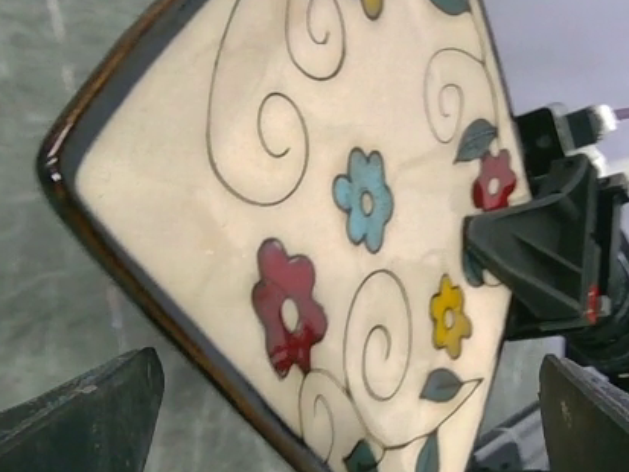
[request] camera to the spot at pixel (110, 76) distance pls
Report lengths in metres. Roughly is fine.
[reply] I'd say 0.13 metres.
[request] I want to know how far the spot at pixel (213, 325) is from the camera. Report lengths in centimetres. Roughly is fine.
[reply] Depth: 15 centimetres.
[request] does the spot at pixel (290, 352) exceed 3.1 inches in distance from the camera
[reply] yes
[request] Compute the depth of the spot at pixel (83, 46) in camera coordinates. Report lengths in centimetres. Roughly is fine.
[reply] Maybe 40 centimetres.
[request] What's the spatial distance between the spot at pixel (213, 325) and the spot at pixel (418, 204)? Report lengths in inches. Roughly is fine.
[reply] That's roughly 5 inches.
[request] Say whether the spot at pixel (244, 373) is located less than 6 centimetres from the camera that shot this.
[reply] no
